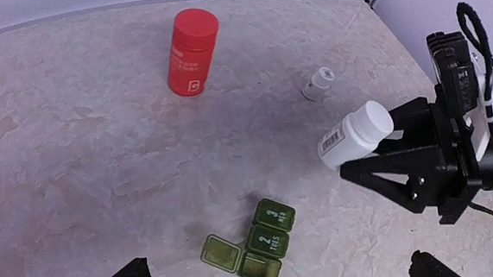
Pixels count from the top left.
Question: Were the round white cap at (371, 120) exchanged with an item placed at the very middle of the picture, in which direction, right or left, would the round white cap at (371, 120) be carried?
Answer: left

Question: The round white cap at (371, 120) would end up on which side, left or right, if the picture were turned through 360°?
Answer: right

